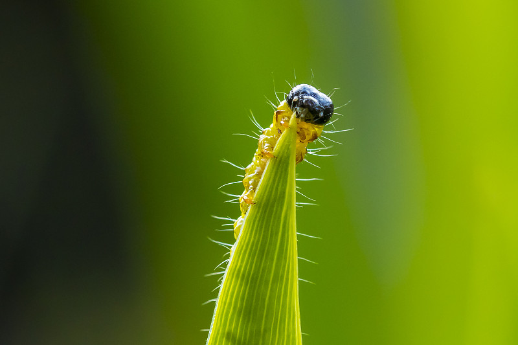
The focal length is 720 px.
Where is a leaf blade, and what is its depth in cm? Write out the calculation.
Location: (263, 261)
Edge pixels: (250, 343), (292, 116)
Apparent size = √((292 - 250)² + (343 - 116)²) = 231 px
Actual size ≈ 1.2 cm
Depth = focal length × actual size / apparent size = 720 × 1.2 / 231 = 3.7 cm
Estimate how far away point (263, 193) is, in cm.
3.7
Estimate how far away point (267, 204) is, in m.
0.037
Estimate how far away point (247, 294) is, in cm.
3.8
